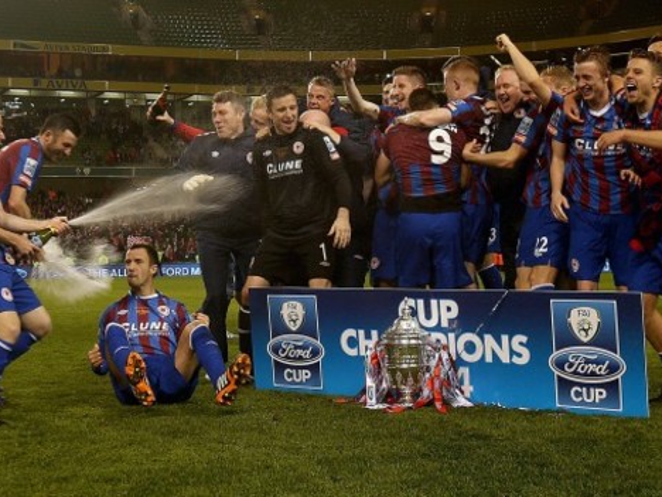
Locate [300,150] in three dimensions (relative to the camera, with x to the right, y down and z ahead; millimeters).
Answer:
(-208, -666, 6955)

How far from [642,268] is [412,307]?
1370 mm

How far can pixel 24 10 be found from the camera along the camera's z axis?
4304 cm

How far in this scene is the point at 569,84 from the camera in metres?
7.04

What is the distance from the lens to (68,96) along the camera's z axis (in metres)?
46.8

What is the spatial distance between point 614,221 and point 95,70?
135 ft

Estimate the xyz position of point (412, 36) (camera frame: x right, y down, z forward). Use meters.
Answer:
(3.58, -9.34, 44.96)

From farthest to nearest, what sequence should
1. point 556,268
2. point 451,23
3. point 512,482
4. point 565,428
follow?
point 451,23 → point 556,268 → point 565,428 → point 512,482

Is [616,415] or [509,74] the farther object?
[509,74]

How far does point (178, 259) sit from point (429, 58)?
51.6ft

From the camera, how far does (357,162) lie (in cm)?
731

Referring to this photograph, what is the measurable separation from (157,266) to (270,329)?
994 mm

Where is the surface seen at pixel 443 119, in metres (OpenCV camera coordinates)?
(0.72, -0.83, 6.55)

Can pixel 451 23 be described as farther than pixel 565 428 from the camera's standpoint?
Yes

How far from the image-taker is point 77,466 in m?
4.46

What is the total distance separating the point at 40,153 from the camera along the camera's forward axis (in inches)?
255

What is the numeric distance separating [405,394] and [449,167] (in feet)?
5.12

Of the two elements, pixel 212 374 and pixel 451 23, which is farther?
pixel 451 23

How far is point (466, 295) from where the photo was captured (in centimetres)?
609

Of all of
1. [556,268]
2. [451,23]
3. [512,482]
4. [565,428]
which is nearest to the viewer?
[512,482]

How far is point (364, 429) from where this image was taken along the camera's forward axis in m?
5.25

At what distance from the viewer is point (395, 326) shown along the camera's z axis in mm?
6064

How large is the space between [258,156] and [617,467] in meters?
3.72
